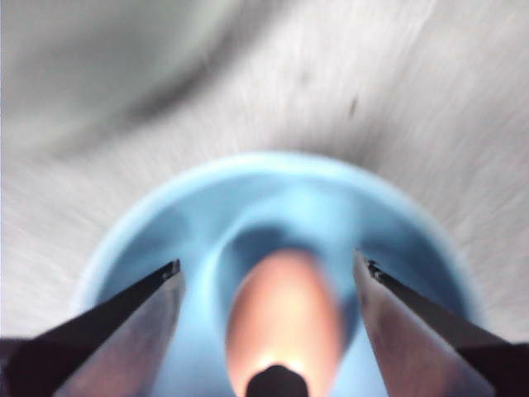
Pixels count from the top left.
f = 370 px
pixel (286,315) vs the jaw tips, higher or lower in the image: Lower.
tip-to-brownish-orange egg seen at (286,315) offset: Right by 0.5 centimetres, down by 1.0 centimetres, back by 1.3 centimetres.
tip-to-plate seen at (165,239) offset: Left by 3.5 centimetres, up by 1.4 centimetres, back by 0.4 centimetres.
